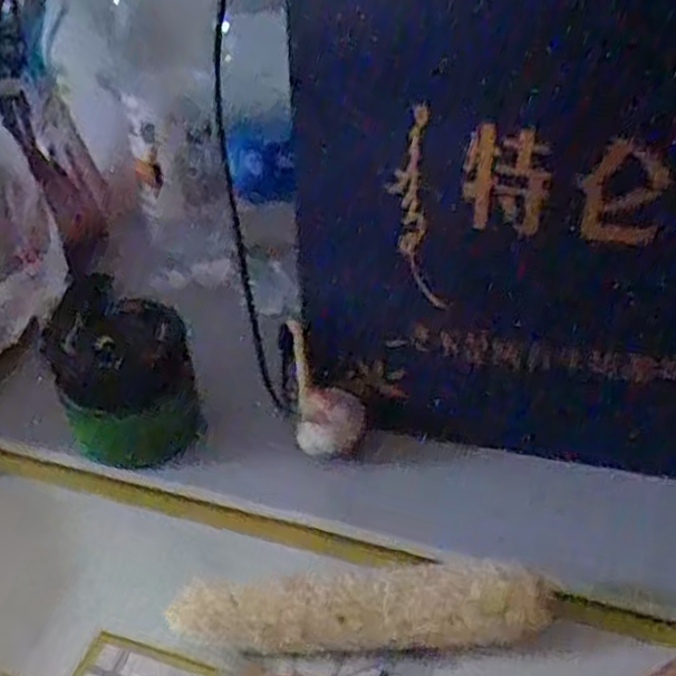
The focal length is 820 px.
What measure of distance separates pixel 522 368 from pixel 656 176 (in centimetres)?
11.5

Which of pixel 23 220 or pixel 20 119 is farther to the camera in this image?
pixel 20 119

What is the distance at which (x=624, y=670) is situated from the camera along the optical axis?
13.00 inches

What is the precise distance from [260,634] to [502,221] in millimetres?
196

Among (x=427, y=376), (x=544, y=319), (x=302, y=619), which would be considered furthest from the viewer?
(x=427, y=376)

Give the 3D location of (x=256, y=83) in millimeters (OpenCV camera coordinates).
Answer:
(-45, -138, 454)

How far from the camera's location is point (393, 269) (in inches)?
15.01

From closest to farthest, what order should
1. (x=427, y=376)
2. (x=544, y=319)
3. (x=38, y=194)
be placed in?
(x=544, y=319) < (x=427, y=376) < (x=38, y=194)

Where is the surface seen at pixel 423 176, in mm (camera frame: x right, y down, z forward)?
(35, -67, 345)

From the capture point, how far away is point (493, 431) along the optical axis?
424 mm

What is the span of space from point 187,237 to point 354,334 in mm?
190

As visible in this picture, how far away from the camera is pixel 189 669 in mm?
337

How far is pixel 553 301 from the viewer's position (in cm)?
35.9

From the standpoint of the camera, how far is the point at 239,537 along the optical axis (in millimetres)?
390

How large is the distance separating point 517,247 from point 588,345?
0.198 feet

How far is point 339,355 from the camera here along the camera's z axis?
1.398 ft

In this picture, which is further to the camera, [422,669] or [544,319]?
[544,319]

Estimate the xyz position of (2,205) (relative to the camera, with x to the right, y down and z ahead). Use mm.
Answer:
(-179, -70, 437)

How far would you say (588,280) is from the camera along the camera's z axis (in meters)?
0.35

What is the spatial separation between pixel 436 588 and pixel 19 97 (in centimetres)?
42.7

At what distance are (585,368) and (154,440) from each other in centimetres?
22.2

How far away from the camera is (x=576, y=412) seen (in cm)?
40.1

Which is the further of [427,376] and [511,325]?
[427,376]
